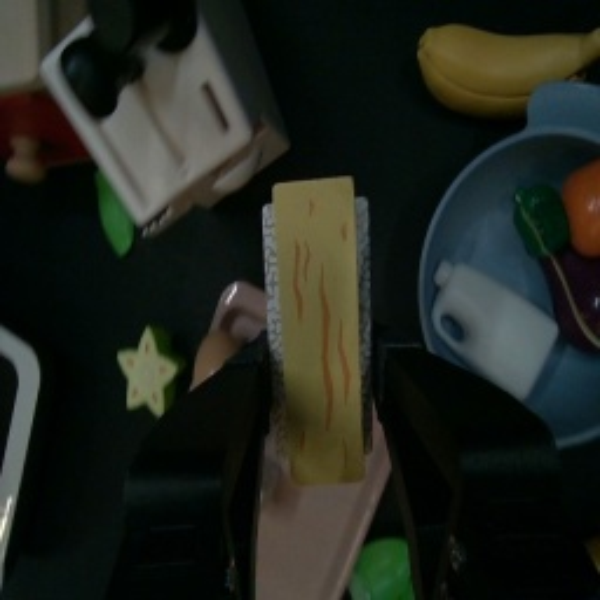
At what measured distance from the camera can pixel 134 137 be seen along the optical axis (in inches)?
6.70

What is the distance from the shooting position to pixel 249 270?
273 mm

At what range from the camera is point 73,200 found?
31.2 centimetres

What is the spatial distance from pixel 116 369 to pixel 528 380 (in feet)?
0.973

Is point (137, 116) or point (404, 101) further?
point (404, 101)

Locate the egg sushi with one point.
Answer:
[317, 329]

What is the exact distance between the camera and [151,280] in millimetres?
293

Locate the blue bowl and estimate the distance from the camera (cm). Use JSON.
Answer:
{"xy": [498, 230], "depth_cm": 22.6}

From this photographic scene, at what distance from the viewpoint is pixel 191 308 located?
0.285m

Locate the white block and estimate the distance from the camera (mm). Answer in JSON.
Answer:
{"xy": [165, 106], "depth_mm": 164}

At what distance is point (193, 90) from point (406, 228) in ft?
0.483

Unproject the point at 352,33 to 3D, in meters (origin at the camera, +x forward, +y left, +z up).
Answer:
(0.250, -0.035, 0.136)

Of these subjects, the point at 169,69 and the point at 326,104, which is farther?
the point at 326,104

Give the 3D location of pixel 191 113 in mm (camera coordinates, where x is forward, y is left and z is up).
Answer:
(164, 50, 62)

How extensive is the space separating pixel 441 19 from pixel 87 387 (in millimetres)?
341

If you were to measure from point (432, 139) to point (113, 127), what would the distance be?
0.186 m

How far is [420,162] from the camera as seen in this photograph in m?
0.240

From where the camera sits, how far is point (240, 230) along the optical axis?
27.4 cm

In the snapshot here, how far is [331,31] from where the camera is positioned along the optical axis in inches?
10.00
